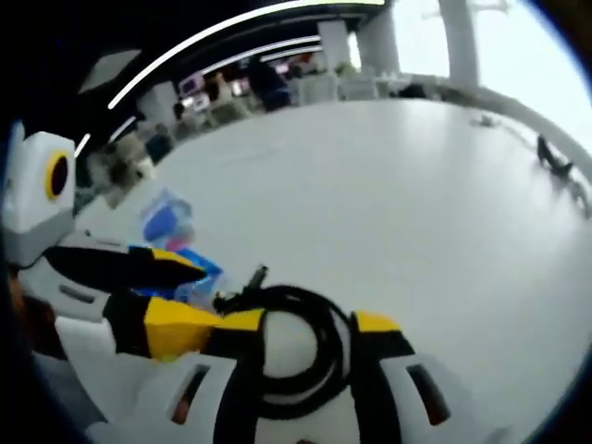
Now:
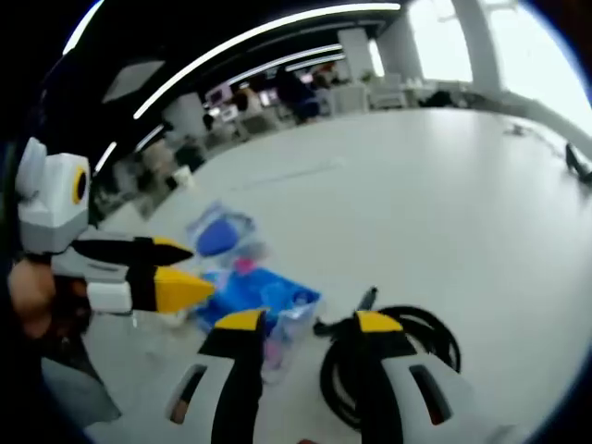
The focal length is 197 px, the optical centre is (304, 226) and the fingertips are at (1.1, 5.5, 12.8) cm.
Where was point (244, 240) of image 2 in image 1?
[179, 223]
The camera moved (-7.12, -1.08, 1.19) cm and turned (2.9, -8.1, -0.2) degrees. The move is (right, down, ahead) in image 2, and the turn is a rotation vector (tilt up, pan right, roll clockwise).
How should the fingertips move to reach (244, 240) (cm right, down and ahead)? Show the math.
Match in image 1: (179, 223)
Lens distortion: too large to triangulate
Depth ≈ 28.4 cm
Right of the camera ≈ -9.0 cm
Down from the camera ≈ 2.1 cm
Offset = (right, down, depth) − fingertips = (-9.0, 2.1, 28.4) − (1.1, 5.5, 12.8) = (-10.1, -3.4, 15.6) cm
Would closing now pinch that exact spot? no
